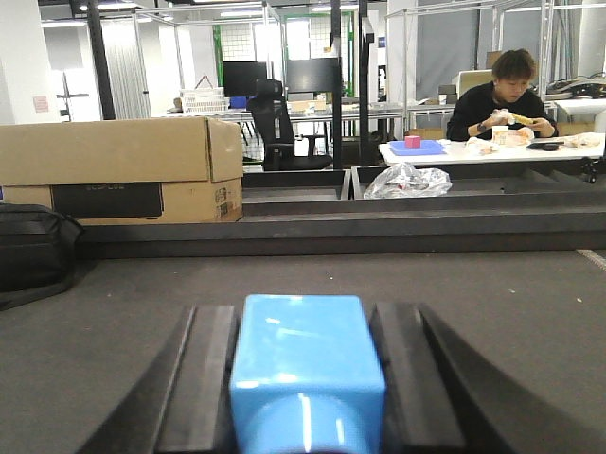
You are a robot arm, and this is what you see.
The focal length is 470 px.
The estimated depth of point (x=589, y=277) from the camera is 79.4 centimetres.
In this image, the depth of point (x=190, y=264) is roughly 95.5 centimetres.
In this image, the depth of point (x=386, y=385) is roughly 8.3 centimetres.
